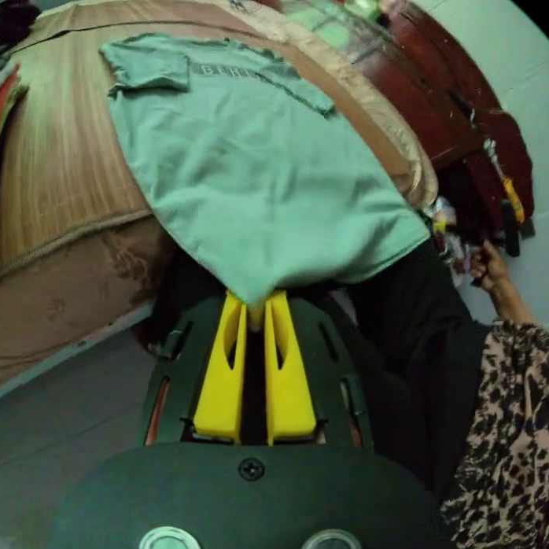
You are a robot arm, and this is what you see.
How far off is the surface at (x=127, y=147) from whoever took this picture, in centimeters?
approx. 21 centimeters
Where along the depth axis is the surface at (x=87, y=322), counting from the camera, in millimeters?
approx. 202 millimeters
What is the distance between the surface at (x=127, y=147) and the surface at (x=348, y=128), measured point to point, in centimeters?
approx. 56 centimeters
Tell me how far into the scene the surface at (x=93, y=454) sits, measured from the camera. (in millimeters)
approx. 403 millimeters
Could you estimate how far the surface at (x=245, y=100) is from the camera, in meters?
approx. 0.36 meters
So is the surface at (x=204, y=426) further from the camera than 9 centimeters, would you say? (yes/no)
no
